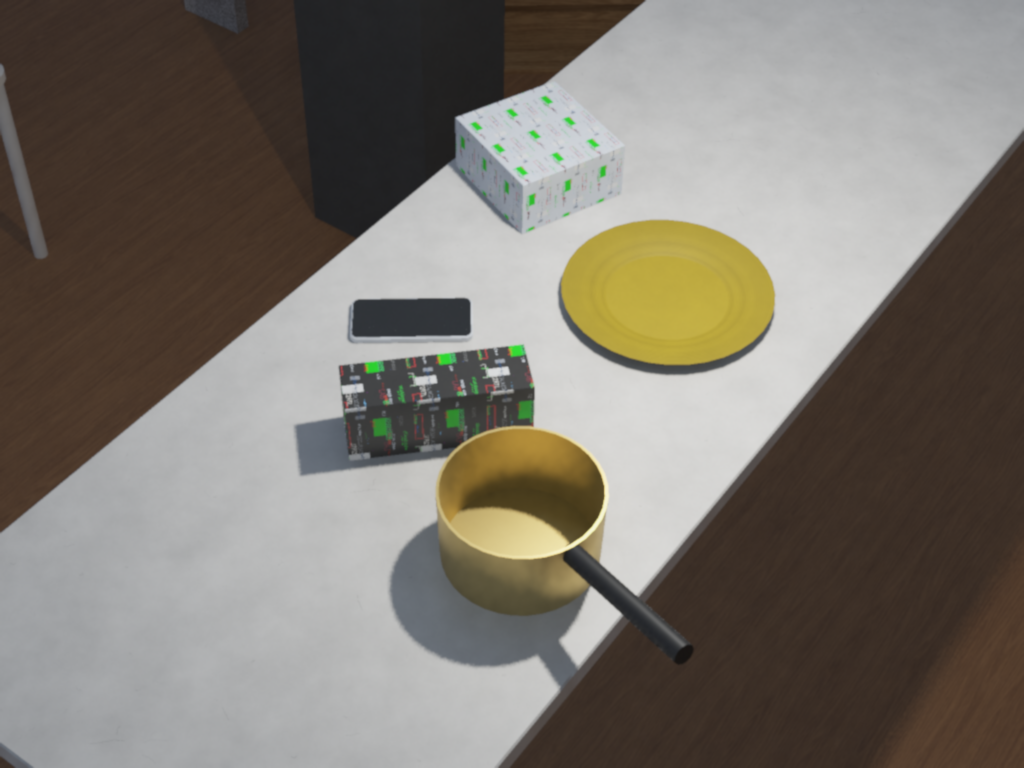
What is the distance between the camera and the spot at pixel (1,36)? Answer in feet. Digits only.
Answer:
12.9
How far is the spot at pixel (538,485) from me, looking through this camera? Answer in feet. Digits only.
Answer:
5.5
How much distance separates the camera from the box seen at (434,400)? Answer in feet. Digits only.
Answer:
5.5
